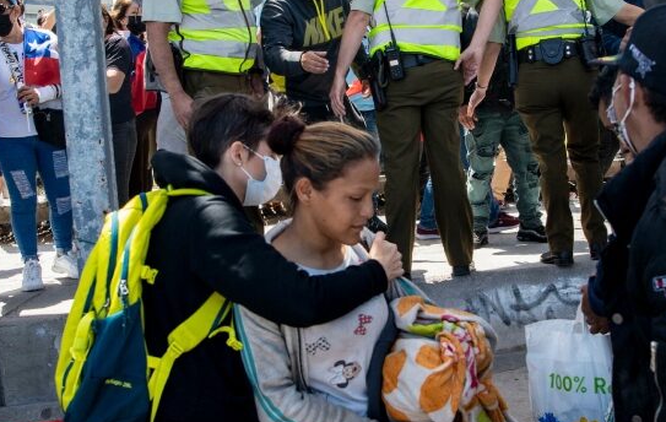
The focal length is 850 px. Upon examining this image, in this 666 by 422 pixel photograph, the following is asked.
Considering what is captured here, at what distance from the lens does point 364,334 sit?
228 centimetres

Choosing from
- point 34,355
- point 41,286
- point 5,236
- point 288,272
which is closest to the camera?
point 288,272

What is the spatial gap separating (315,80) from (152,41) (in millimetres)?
976

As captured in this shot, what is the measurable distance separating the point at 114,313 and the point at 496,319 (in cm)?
287

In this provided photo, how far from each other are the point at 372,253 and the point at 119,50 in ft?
15.0

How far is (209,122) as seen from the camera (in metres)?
2.52

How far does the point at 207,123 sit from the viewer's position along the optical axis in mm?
2515

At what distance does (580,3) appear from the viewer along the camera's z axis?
4781 millimetres

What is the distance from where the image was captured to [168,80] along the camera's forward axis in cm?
451

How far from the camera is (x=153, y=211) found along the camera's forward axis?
224 cm

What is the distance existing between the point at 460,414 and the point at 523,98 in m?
2.91

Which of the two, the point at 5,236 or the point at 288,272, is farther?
the point at 5,236

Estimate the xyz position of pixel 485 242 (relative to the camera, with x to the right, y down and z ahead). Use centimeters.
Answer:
(112, 23, 616)

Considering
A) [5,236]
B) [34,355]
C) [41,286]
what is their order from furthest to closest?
[5,236] > [41,286] > [34,355]

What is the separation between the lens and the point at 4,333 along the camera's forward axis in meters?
4.40

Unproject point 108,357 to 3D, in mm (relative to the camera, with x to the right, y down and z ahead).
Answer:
(-554, 362, 2139)

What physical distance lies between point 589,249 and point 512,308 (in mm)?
923

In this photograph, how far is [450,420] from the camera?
7.20 feet

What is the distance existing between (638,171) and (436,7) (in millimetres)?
2962

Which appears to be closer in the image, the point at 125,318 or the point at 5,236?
the point at 125,318

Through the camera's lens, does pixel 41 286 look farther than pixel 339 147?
Yes

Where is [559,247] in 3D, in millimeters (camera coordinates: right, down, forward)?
(1307, 209, 4816)

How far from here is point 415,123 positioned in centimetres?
460
